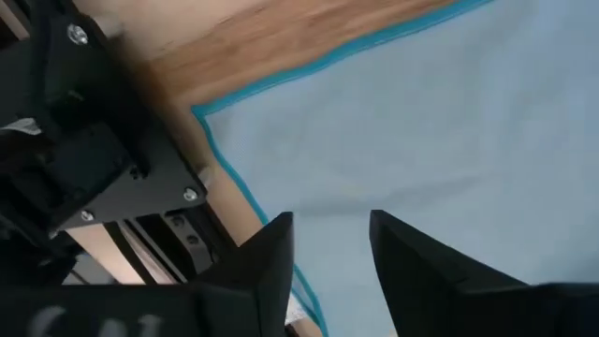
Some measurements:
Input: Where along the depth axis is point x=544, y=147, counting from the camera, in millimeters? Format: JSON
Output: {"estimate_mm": 164}
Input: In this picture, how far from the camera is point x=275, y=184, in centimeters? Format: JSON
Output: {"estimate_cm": 21.5}
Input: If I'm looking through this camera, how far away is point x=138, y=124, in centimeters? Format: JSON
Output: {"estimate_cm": 17.7}
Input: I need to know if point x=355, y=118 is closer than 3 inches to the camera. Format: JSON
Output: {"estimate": false}
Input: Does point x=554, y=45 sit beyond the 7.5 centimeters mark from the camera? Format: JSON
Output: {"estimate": true}
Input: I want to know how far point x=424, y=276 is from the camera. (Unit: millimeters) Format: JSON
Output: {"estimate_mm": 67}
